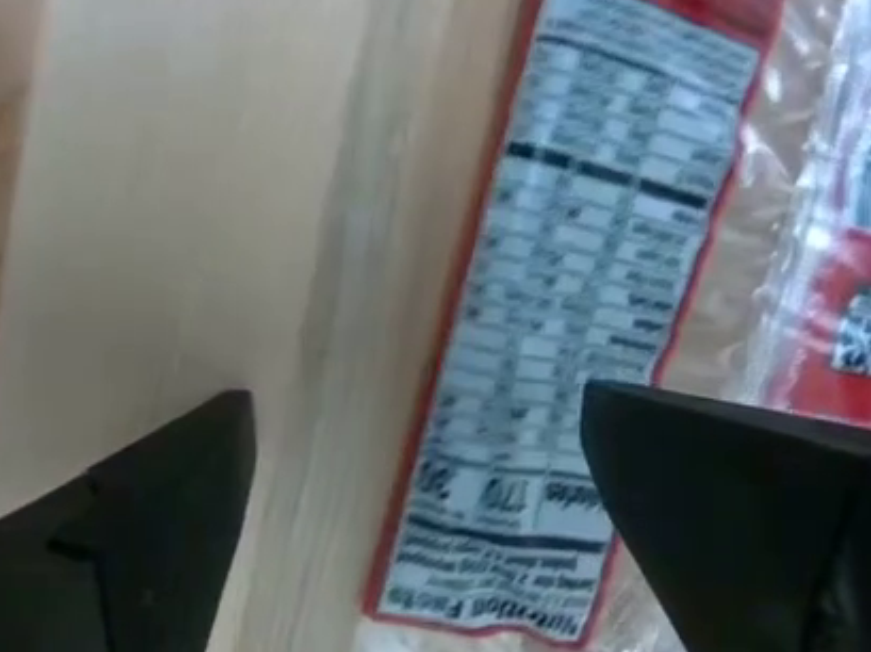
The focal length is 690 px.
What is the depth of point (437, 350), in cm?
11.2
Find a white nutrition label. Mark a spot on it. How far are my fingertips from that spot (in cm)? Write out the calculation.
Where the fingertips would meet: pixel (408, 417), depth ~ 11.0 cm
White nutrition label: pixel (620, 143), depth ~ 10.8 cm
Ahead = object depth - fingertip depth = 10.8 - 11.0 = -0.2 cm
Right of the fingertips ~ 3.3 cm
Down from the fingertips ~ -4.3 cm
Straight-line distance = sqrt(ahead**2 + right**2 + down**2) = sqrt((-0.2)**2 + 3.3**2 + (-4.3)**2) = 5.4 cm
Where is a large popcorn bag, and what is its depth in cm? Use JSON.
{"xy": [761, 64], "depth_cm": 11.5}
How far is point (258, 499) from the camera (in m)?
0.107
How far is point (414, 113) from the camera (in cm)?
10.7
